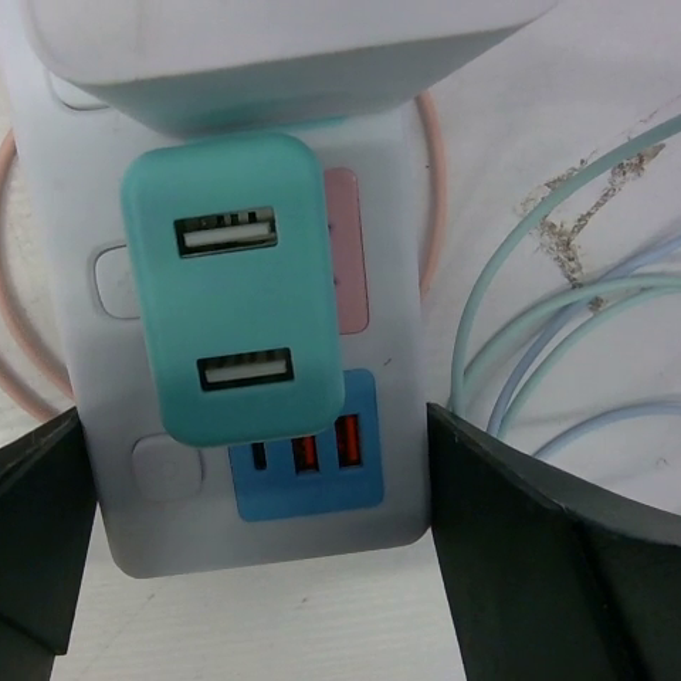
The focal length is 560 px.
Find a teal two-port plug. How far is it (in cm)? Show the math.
Pixel: (226, 230)
Opposite edges: (217, 140), (247, 442)
Span in the image = √((247 - 217)² + (442 - 140)²) = 303 px
True span ≈ 5.1 cm
Depth = focal length × true span / span in the image = 560 × 5.1 / 303 = 9.4 cm
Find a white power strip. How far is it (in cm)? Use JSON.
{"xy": [182, 511], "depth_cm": 12.3}
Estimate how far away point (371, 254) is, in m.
0.113
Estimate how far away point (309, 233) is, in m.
0.091
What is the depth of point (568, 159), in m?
0.154
